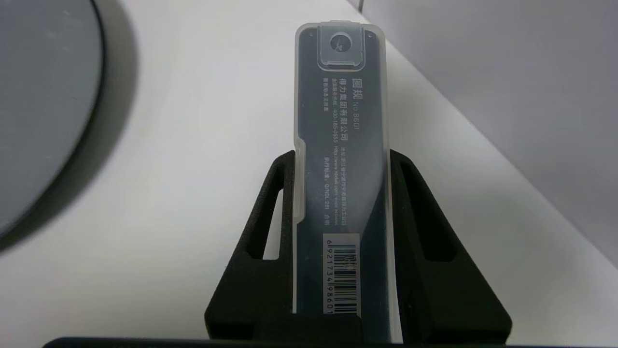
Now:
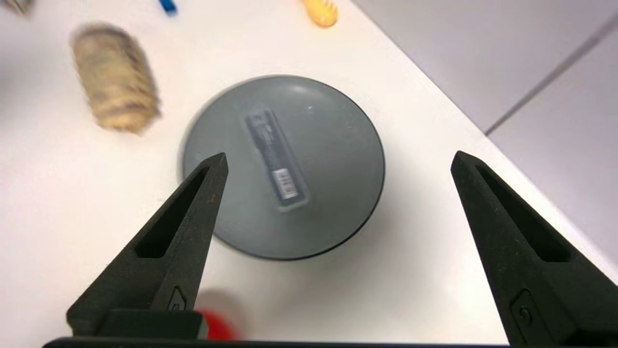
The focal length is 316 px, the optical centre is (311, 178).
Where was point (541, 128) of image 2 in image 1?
out of view
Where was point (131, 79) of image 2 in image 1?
out of view
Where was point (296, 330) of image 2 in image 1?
out of view
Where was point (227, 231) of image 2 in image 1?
out of view
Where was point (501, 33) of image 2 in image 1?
out of view
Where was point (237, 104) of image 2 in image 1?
out of view
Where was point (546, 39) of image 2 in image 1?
out of view
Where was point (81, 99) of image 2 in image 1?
out of view
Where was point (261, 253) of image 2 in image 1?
out of view
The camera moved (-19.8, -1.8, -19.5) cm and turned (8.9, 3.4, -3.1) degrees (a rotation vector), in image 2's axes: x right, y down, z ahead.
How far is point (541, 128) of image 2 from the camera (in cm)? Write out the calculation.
In image 1: out of view, so can't triangulate
Depth ≈ 37.3 cm
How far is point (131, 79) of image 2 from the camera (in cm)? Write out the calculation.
In image 1: out of view, so can't triangulate
Depth ≈ 37.5 cm
